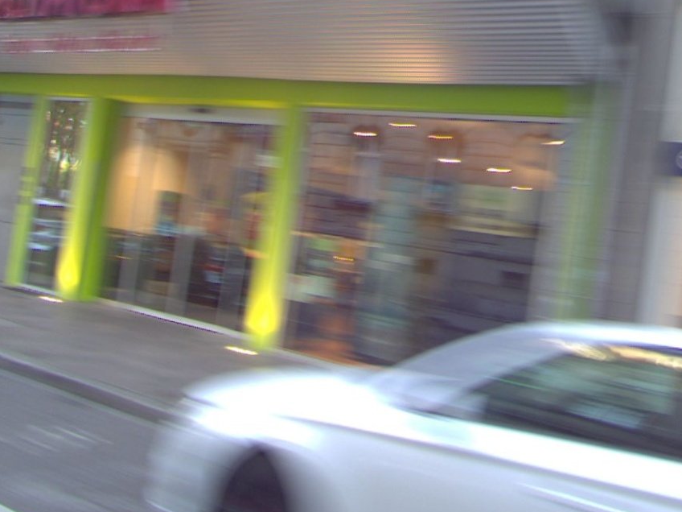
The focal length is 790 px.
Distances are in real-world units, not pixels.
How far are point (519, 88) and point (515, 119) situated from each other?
0.30 meters

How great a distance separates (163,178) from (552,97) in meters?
8.91

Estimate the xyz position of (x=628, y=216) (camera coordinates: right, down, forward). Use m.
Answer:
(2.66, -0.35, 7.10)

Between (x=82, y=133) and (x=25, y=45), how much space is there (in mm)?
2033

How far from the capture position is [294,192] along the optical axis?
32.0 feet

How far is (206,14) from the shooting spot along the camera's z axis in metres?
9.09

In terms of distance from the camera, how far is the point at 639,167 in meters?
7.12

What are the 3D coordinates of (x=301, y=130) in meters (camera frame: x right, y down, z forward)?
(-0.45, -1.48, 9.73)

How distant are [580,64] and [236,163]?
33.1 feet

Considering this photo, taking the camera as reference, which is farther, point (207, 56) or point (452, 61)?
point (207, 56)

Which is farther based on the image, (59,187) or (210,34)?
(59,187)

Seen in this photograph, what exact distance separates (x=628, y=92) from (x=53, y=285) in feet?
32.0

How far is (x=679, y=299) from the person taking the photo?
7.69 metres

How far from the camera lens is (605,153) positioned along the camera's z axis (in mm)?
7215

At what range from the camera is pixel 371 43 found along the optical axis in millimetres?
8159

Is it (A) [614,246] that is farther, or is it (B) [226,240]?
(B) [226,240]

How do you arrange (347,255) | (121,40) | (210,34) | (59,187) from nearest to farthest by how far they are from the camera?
(210,34) → (121,40) → (59,187) → (347,255)

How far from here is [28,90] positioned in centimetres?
1314

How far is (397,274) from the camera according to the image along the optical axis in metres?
8.83

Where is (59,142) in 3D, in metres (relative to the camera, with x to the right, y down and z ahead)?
(-4.46, -1.76, 13.20)

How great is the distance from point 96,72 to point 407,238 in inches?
226

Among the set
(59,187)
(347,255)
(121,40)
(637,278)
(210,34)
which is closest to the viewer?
(637,278)

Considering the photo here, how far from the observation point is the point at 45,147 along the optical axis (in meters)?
12.9
